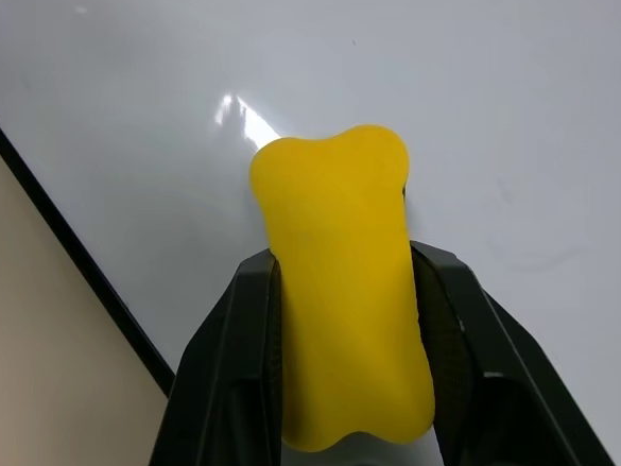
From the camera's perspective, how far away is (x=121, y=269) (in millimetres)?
107

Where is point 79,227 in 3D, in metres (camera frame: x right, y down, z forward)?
(-0.062, -0.001, 0.111)

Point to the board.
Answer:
[180,87]

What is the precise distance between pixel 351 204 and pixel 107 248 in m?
0.07

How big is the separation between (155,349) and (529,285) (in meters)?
0.10

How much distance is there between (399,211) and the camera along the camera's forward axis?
9.0 centimetres

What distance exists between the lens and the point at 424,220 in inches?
4.44

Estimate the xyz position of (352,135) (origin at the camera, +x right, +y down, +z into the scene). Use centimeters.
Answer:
(1.0, -2.2, 9.5)

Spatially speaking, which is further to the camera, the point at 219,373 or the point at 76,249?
the point at 76,249

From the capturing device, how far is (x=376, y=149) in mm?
94

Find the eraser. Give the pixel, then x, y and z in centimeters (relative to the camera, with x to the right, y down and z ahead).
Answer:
[343, 285], at (0.7, 1.0, 8.3)

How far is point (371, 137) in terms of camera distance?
95mm

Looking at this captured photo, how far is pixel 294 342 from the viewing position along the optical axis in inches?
3.25

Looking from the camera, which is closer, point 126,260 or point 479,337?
point 479,337

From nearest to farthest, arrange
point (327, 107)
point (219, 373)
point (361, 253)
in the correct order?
point (219, 373) → point (361, 253) → point (327, 107)

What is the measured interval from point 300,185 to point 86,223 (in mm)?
62

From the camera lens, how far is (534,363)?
0.07m

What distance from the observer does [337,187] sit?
90 millimetres
